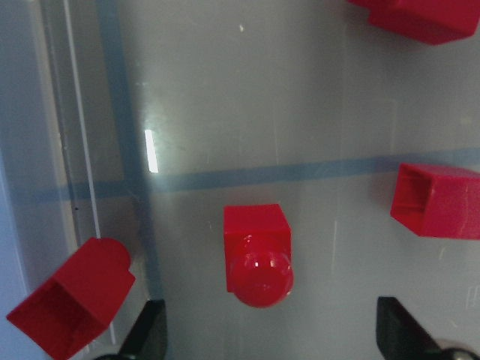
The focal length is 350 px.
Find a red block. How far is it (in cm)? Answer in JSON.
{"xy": [67, 325], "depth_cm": 15.2}
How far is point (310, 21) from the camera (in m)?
0.176
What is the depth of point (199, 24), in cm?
17.4
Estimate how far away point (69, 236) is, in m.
0.195
